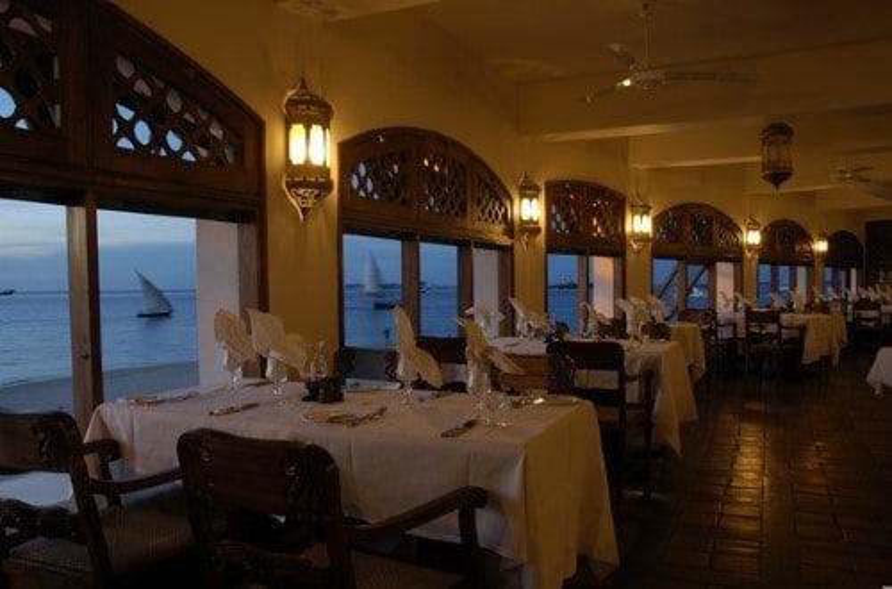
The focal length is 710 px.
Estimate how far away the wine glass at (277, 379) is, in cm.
307.8
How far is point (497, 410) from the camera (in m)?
2.55
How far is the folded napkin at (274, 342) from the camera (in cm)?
310.9
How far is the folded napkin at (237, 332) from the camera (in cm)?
321.5
